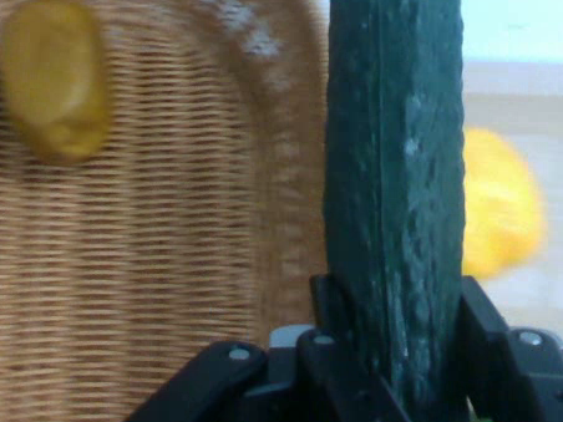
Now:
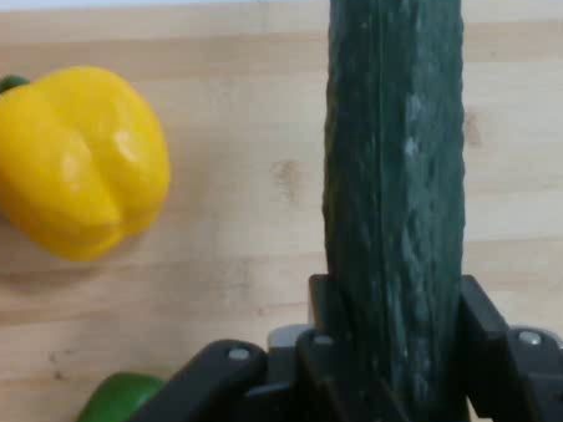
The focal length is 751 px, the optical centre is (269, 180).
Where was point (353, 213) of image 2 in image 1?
moved
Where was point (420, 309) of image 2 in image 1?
moved
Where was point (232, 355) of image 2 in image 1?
on the gripper
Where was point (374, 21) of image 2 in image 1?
moved
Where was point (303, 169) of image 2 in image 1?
out of view
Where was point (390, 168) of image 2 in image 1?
moved
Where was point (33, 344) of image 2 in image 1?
hidden
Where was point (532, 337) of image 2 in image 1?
on the gripper
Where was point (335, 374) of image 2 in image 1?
on the gripper
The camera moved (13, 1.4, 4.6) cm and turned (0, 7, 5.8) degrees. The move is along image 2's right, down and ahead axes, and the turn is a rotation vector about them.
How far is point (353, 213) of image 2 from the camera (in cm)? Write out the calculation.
Same point in image 1: it moved, so can't triangulate
Depth ≈ 15.3 cm
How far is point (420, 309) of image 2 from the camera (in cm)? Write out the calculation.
Same point in image 1: it moved, so can't triangulate
Depth ≈ 14.7 cm
